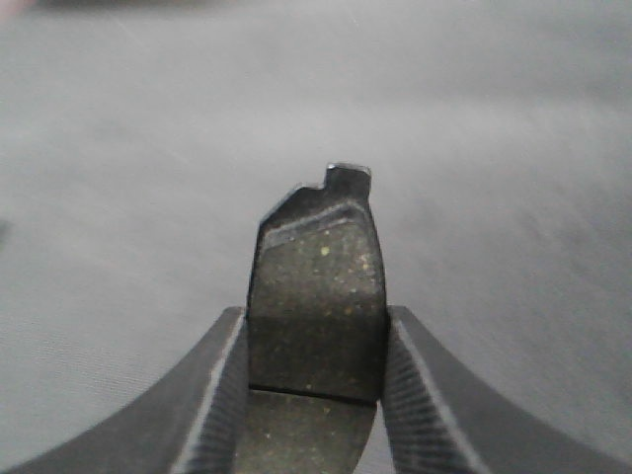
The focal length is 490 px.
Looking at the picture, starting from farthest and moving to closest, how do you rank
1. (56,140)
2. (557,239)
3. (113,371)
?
(56,140) → (557,239) → (113,371)

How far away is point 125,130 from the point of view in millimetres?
671

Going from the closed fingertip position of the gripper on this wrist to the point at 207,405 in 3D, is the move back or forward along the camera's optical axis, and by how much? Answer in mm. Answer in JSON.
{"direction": "back", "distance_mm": 39}

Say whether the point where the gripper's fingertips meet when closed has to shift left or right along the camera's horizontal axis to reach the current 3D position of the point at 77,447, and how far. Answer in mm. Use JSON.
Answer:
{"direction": "left", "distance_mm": 31}

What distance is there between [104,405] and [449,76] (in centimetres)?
56.8

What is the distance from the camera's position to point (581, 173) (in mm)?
518

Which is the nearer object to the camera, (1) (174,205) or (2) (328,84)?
(1) (174,205)

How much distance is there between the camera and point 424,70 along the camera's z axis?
69.1 centimetres

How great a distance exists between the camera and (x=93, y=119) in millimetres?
698

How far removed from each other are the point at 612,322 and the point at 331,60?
0.517m

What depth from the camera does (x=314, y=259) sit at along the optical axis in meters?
0.118

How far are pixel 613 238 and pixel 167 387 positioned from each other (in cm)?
48.0

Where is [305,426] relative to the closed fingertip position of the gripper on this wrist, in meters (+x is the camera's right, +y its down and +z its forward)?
(-0.003, 0.022, 0.003)

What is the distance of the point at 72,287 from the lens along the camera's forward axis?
0.491 meters

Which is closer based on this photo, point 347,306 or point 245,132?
point 347,306

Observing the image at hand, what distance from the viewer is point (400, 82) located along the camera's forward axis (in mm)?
678

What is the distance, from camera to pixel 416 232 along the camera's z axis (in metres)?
0.487

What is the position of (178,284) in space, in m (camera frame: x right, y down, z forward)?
(-0.134, 0.063, 0.477)

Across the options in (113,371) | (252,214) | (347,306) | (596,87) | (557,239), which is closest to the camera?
(347,306)

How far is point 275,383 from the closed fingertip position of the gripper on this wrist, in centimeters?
1.5

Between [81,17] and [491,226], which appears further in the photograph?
[81,17]

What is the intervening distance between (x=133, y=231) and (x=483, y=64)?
51.1 cm

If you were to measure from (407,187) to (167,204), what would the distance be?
0.271 metres

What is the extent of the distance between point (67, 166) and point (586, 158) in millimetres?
617

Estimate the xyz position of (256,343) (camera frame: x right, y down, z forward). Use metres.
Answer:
(-0.014, 0.030, 0.120)

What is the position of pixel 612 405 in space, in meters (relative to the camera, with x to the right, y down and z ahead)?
(0.215, 0.134, 0.357)

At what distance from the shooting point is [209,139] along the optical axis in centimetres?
63.4
